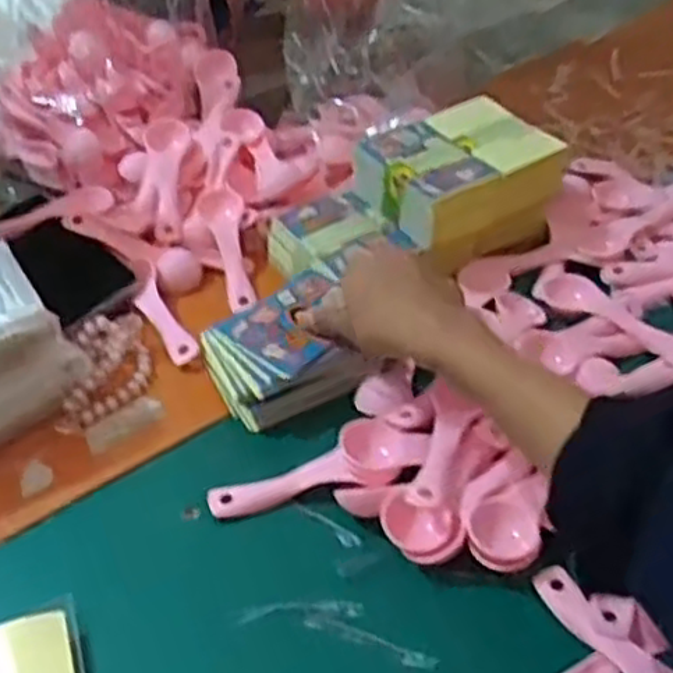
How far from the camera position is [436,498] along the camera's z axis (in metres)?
0.446

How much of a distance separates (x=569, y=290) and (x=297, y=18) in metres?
0.331

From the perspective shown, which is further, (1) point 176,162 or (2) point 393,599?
(1) point 176,162

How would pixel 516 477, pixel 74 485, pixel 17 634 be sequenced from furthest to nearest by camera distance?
pixel 74 485, pixel 516 477, pixel 17 634

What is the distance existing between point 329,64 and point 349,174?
0.115 metres

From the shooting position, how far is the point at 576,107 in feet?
2.781

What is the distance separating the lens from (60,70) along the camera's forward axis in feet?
2.305

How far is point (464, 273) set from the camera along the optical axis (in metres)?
0.636

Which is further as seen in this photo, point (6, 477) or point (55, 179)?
point (55, 179)

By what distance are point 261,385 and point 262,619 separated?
0.465ft

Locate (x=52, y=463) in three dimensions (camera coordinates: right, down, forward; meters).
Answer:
(-0.171, 0.076, 0.515)

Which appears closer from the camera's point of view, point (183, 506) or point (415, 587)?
point (415, 587)

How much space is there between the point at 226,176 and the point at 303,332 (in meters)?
0.205

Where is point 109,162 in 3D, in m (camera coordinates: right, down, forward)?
(-0.183, -0.140, 0.699)

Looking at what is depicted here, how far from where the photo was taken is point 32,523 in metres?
0.485

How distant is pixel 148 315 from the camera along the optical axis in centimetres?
59.6

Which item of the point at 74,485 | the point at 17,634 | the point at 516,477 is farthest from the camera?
the point at 74,485

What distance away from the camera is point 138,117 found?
0.713m

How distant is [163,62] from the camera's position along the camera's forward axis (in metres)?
0.722

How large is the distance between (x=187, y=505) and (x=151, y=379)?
0.352 ft

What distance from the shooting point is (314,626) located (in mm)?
433

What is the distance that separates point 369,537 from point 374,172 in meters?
0.281

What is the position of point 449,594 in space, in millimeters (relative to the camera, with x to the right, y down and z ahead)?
(58, 132, 439)
